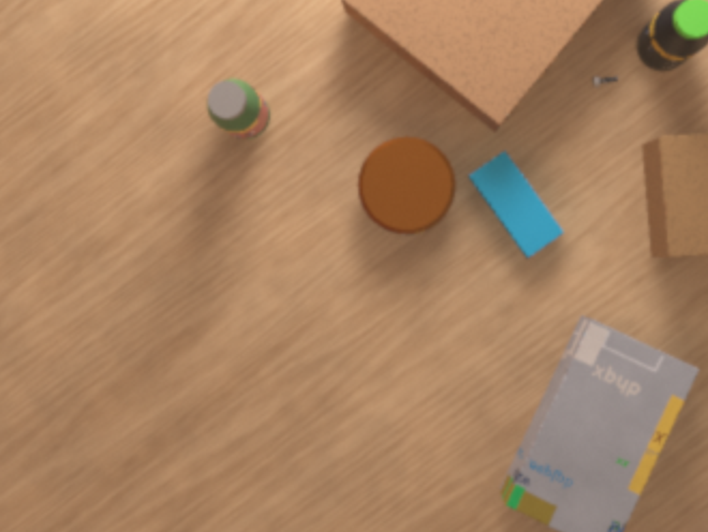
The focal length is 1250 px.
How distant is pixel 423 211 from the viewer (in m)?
1.076

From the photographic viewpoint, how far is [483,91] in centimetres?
104.4

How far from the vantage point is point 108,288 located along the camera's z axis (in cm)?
112.6

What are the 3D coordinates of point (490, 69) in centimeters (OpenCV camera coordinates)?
(11.4, -16.5, 104.3)

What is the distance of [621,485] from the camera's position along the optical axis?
103.7cm

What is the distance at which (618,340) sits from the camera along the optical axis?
3.399ft

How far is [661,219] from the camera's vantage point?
103.9 centimetres

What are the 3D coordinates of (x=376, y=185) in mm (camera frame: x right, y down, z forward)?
(19, -70, 1078)

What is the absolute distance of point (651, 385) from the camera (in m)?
1.035

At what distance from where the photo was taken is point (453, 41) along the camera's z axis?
104.5cm

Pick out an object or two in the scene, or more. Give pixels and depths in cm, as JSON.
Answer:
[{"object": "bottle", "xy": [676, 33], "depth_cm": 98.4}, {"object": "can", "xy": [406, 185], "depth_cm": 107.7}]
